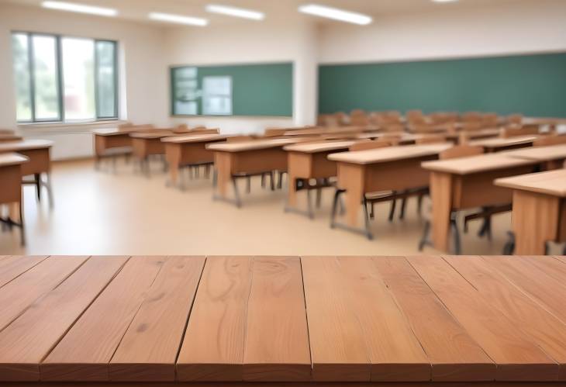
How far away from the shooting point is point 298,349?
4.00 ft

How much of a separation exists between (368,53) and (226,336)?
11701 mm

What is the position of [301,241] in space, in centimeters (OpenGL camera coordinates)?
(17, -44, -503)

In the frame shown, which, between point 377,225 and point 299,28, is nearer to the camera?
point 377,225

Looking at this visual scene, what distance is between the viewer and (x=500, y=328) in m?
1.33

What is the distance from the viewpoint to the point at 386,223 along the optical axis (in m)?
5.75

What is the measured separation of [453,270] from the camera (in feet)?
5.79

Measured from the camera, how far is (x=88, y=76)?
1184cm

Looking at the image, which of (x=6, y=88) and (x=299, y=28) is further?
(x=299, y=28)

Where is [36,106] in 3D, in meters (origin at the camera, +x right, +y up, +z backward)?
(-4.86, 1.71, -10.91)

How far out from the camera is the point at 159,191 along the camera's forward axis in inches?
300

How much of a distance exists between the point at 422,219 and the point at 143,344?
5.03 m

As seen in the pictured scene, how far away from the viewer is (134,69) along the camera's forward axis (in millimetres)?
12398

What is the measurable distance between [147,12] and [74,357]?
34.4 ft

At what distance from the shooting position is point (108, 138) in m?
9.44

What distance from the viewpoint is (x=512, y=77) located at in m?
11.0

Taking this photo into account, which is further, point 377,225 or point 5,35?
point 5,35

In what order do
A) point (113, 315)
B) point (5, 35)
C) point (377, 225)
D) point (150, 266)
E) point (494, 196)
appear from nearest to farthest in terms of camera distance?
point (113, 315), point (150, 266), point (494, 196), point (377, 225), point (5, 35)

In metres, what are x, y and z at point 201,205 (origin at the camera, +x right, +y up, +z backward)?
(-0.97, -0.15, -6.62)

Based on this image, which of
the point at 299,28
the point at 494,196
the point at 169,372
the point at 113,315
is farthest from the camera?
the point at 299,28

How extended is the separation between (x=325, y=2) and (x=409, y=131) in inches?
107

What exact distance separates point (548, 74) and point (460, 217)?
6086 millimetres

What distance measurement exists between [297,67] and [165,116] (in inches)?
139
